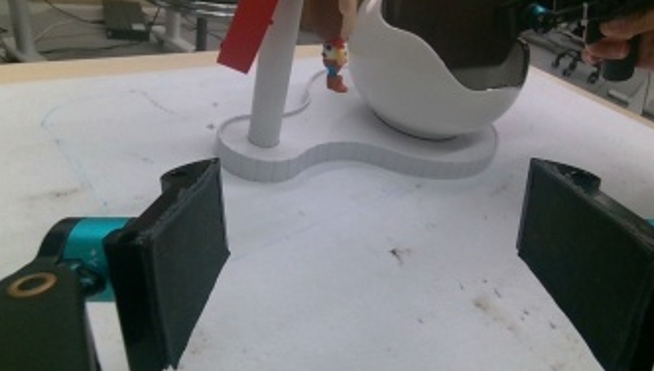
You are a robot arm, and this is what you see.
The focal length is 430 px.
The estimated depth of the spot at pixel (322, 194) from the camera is 26.5 cm.
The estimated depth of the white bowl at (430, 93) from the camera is 28.2 cm.
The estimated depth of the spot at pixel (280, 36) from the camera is 23.4 cm.
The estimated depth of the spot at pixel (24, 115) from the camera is 26.3 cm.
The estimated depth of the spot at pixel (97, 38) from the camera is 189.7 cm.
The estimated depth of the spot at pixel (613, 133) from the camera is 52.5 cm.
